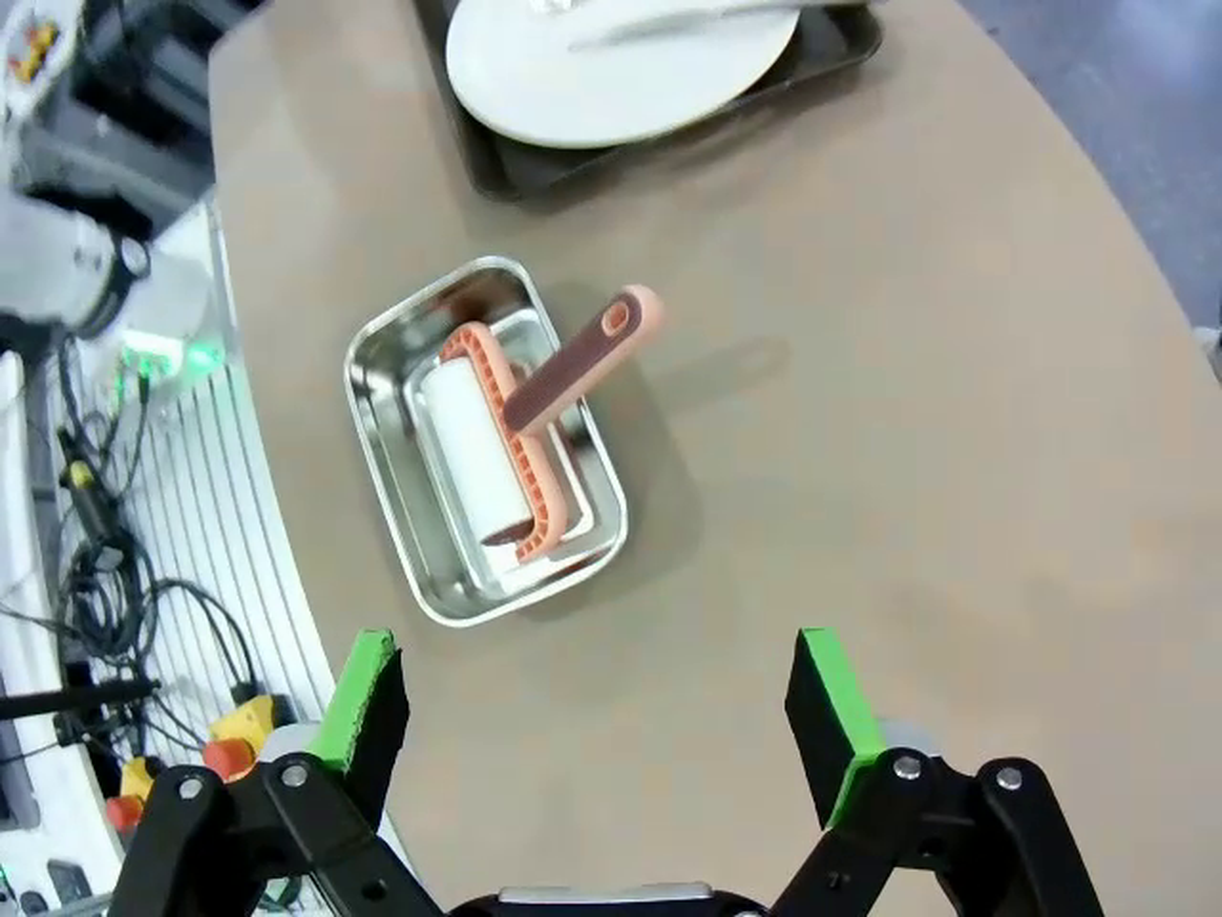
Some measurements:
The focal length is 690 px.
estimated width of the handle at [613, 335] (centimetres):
2.2
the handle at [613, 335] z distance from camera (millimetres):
296
